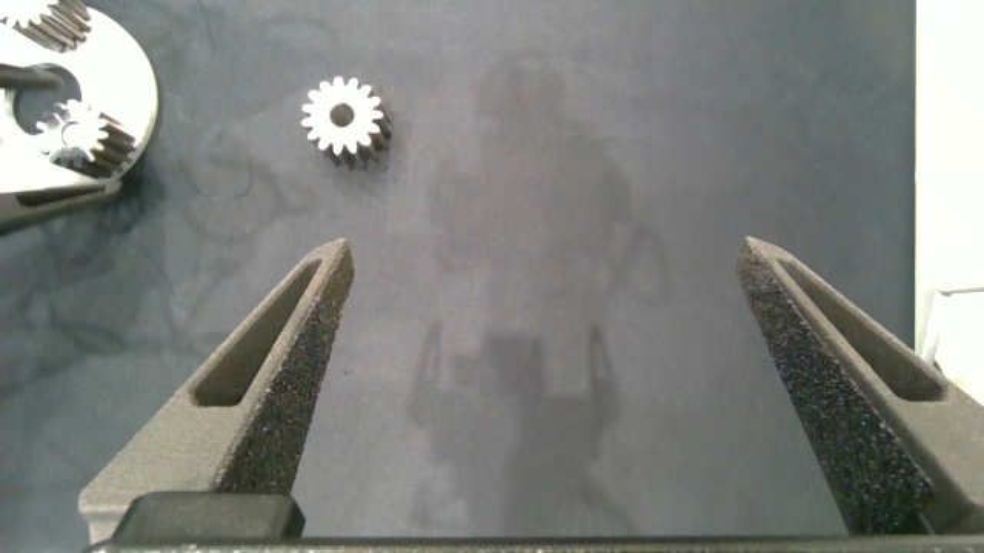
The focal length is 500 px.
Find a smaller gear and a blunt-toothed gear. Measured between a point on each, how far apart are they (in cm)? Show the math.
Smaller gear: pixel (89, 146), depth ~ 29.8 cm
Blunt-toothed gear: pixel (346, 122), depth ~ 31.9 cm
Gap in the image plane ~ 15.0 cm
Depth gap = 31.9 - 29.8 = 2.1 cm
Straight-line distance = sqrt(gap in the image plane**2 + depth gap**2) = sqrt(15.0**2 + 2.1**2) = 15.1 cm
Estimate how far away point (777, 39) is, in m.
0.351
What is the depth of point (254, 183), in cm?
33.2
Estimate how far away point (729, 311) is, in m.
0.331
